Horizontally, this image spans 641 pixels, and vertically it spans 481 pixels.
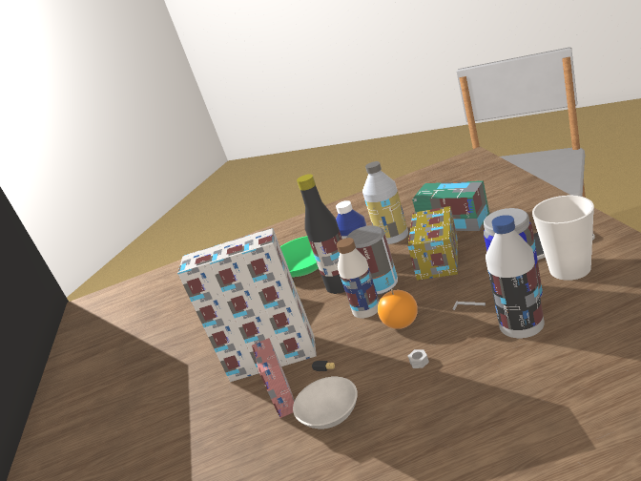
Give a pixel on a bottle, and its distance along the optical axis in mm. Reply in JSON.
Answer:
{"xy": [321, 234], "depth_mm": 1072}

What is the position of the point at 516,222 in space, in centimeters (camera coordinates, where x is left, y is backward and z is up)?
(-28.9, -87.1, 2.6)

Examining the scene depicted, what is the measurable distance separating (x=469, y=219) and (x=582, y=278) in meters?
0.28

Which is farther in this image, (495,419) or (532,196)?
(532,196)

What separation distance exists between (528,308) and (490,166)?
0.65 m

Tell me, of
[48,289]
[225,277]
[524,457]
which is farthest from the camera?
[48,289]

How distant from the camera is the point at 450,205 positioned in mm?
1176

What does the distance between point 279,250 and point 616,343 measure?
502 mm

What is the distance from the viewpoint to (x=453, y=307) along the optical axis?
38.45 inches

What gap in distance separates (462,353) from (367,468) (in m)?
0.23

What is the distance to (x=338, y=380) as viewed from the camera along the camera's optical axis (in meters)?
0.87

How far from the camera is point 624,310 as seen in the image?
0.85m

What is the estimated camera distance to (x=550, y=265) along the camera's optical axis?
3.161ft

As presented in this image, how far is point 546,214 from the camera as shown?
97.3 cm

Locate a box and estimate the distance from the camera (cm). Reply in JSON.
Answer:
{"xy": [459, 200], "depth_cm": 116.0}

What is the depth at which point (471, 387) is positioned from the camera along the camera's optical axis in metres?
0.81

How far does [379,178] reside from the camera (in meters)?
1.19

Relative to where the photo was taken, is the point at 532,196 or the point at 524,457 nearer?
the point at 524,457

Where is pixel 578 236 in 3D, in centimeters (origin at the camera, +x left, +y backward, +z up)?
(-39.6, -90.5, 0.7)
